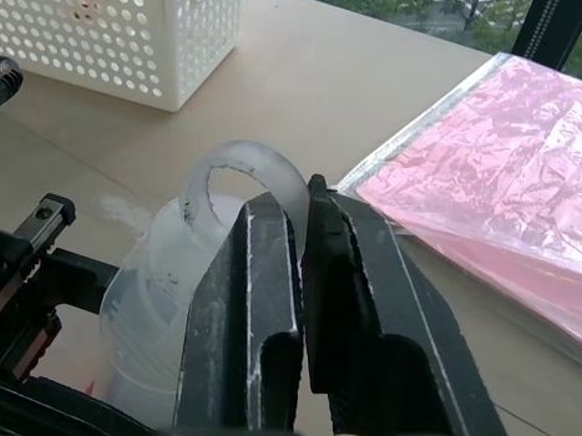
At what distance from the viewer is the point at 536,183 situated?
0.390m

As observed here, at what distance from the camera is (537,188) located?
38.6 cm

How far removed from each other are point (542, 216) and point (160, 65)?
12.30 inches

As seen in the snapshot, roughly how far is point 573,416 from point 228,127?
312 millimetres

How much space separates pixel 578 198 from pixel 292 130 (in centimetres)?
22.6

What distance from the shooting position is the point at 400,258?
0.074 metres

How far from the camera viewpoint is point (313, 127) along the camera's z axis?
17.09 inches

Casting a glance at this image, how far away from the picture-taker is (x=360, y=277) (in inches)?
2.79

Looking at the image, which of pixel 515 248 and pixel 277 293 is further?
pixel 515 248

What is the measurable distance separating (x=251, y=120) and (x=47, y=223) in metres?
0.282

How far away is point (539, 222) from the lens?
0.361 meters

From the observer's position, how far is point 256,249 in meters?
0.071

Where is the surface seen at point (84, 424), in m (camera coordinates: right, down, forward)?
(-0.057, 0.057, 0.133)

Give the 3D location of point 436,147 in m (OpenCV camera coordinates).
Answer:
(0.122, -0.060, 0.419)

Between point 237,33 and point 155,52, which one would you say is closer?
point 155,52

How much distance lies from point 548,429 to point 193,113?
34.1cm

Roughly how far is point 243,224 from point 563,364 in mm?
300

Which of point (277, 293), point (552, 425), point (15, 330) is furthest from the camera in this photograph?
point (552, 425)

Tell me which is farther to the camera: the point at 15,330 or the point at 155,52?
the point at 155,52

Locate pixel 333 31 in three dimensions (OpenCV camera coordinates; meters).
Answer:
(0.048, -0.211, 0.546)

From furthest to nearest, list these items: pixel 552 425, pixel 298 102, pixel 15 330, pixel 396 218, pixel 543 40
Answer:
pixel 543 40
pixel 298 102
pixel 396 218
pixel 552 425
pixel 15 330

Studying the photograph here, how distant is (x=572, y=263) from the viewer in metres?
0.336

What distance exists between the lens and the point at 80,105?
42.6cm
